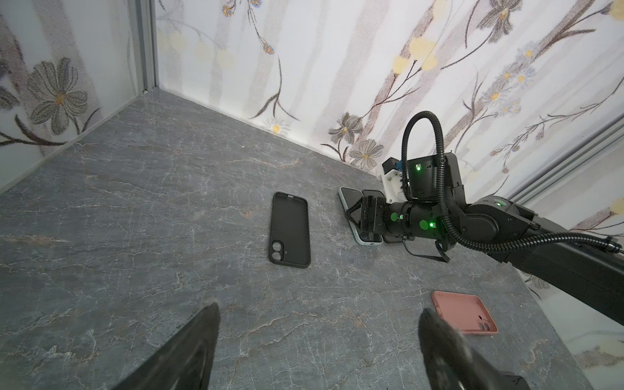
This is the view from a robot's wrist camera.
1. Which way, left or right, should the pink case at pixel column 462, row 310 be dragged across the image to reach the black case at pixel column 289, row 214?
left
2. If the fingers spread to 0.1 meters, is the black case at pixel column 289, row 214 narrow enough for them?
yes
